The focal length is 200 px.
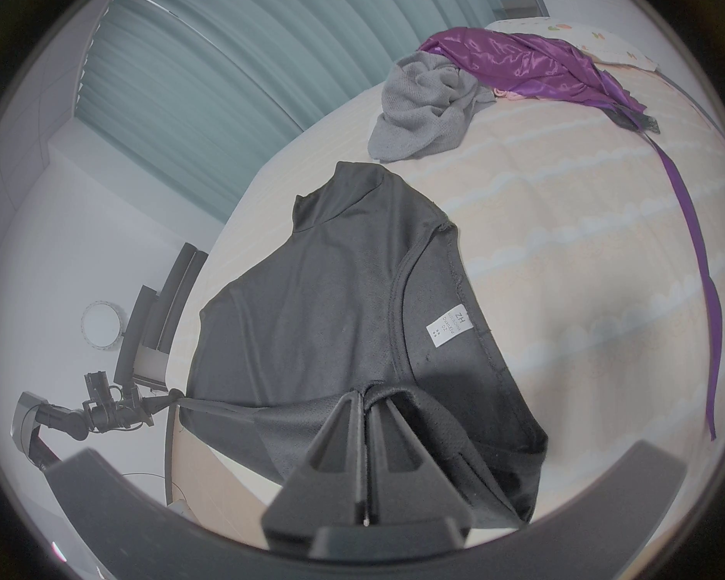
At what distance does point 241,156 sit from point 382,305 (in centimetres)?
209.5

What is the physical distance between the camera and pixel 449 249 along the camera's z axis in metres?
0.163

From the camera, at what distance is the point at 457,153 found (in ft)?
0.692

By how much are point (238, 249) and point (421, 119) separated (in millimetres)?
559

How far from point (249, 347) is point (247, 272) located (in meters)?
0.184

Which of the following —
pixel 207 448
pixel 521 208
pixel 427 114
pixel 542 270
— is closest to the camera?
pixel 542 270

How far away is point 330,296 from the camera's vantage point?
21.9 centimetres

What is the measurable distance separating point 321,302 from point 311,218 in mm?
167

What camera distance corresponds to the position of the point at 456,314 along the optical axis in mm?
138

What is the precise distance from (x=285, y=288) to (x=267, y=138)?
1736mm

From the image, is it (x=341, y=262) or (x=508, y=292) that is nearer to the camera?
(x=508, y=292)

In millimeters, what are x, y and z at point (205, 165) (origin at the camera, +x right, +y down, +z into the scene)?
(-1590, -1273, 1492)

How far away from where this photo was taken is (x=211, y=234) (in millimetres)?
2162

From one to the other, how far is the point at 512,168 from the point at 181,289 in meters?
2.527

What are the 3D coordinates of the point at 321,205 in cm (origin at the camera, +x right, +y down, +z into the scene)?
(-7.0, -14.5, 32.3)

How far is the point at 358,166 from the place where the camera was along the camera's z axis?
284 mm

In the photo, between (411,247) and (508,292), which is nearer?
(508,292)

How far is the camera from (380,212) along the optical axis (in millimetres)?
230

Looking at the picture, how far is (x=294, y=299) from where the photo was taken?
0.256 meters

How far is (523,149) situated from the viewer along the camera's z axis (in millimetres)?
159

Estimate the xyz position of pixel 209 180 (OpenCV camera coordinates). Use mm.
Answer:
(-1664, -1197, 1675)

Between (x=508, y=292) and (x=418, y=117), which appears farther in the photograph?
(x=418, y=117)

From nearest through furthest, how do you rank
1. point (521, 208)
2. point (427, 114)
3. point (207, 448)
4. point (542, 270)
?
point (542, 270) → point (521, 208) → point (427, 114) → point (207, 448)
